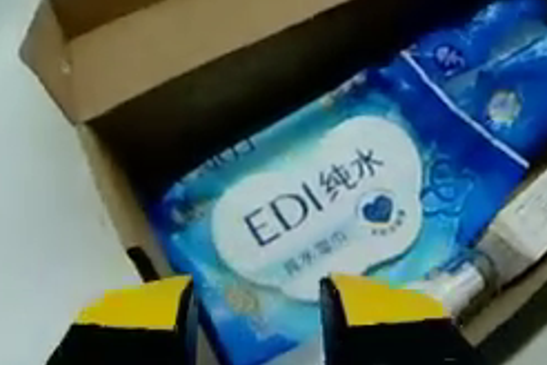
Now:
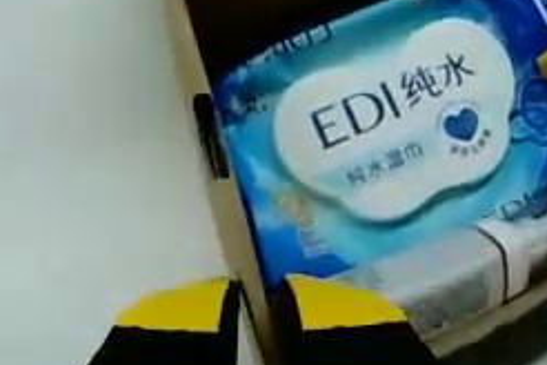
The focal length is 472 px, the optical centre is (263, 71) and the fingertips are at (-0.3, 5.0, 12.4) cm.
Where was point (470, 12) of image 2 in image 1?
[374, 107]
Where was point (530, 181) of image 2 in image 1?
[446, 245]
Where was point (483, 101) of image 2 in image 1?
[395, 186]
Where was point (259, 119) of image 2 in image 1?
[198, 225]
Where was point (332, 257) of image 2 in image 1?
[280, 337]
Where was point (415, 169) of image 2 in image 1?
[342, 253]
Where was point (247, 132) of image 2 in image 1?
[190, 238]
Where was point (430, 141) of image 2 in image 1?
[352, 227]
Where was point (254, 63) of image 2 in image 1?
[188, 179]
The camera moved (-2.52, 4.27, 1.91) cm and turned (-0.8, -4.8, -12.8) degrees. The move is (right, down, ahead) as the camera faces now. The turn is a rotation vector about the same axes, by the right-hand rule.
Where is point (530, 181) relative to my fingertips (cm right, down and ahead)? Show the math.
Same point in image 1: (446, 245)
Lens distortion: too large to triangulate
Depth ≈ 16.6 cm
Right of the camera ≈ 10.9 cm
Down from the camera ≈ 4.5 cm
Offset = (right, down, depth) − fingertips = (10.9, 4.5, 16.6) − (-0.3, 5.0, 12.4) = (11.2, -0.5, 4.2) cm
Between the fingers? no
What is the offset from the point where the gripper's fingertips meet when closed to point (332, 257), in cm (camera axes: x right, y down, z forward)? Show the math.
Same point in image 1: (280, 337)
Lens distortion: too large to triangulate
Depth ≈ 16.2 cm
Right of the camera ≈ 2.5 cm
Down from the camera ≈ 6.8 cm
Offset = (right, down, depth) − fingertips = (2.5, 6.8, 16.2) − (-0.3, 5.0, 12.4) = (2.8, 1.8, 3.8) cm
Between the fingers? no
